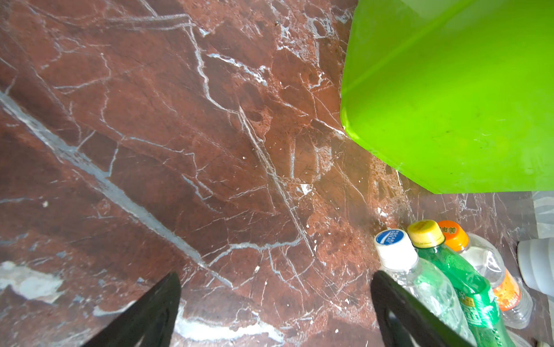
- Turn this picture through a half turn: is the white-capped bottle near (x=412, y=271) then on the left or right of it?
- left
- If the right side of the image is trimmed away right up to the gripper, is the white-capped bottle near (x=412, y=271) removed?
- yes
